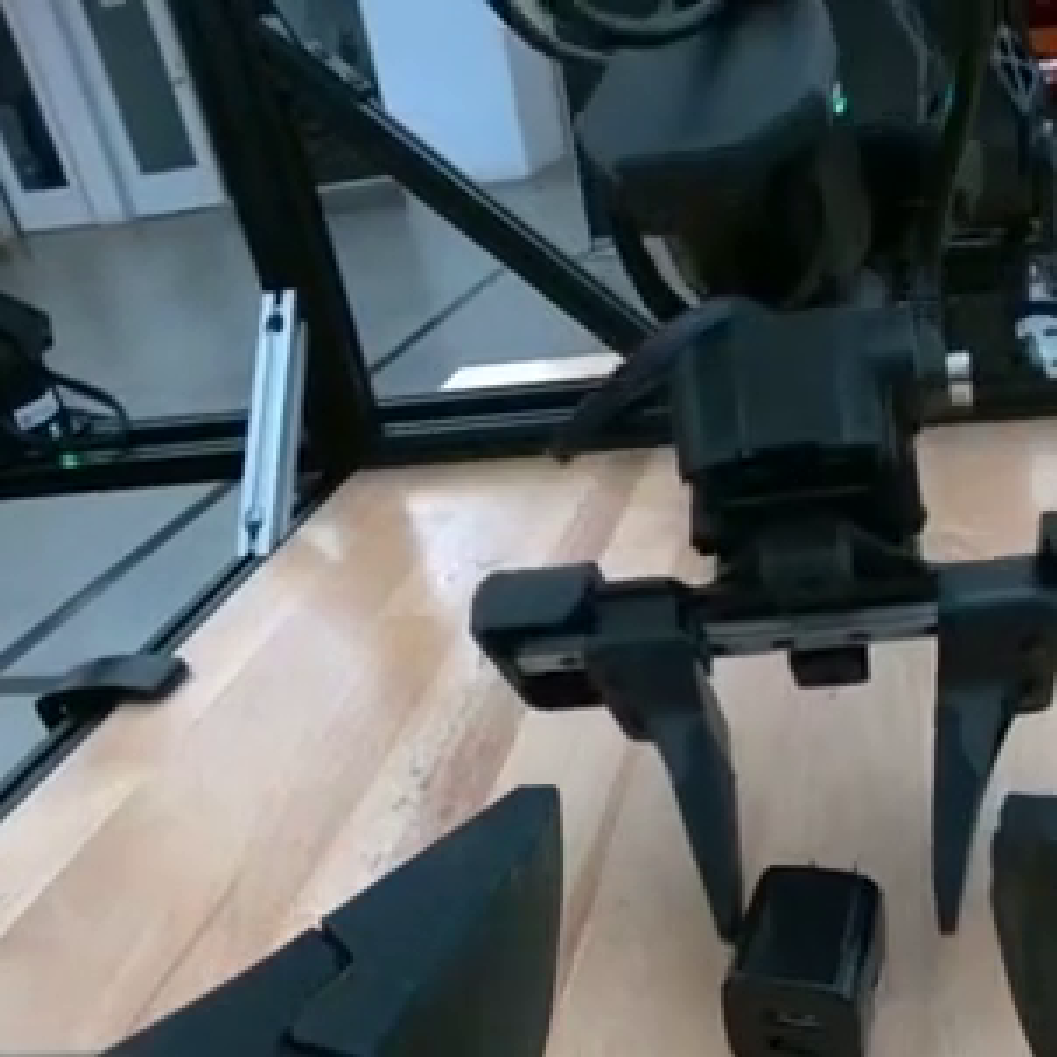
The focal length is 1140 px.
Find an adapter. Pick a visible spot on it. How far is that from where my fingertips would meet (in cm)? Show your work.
Where the fingertips would meet: pixel (767, 838), depth: about 10.9 cm
Adapter: pixel (806, 964), depth: about 25.4 cm
Forward = object depth - fingertip depth = 25.4 - 10.9 = 14.5 cm
Right of the fingertips: about 2.3 cm
Down from the fingertips: about 5.3 cm
Distance = sqrt(forward^2 + right^2 + down^2) = sqrt(14.5^2 + 2.3^2 + 5.3^2) = 15.6 cm
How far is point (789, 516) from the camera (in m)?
0.278
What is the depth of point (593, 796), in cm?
36.7
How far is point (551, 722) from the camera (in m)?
0.407
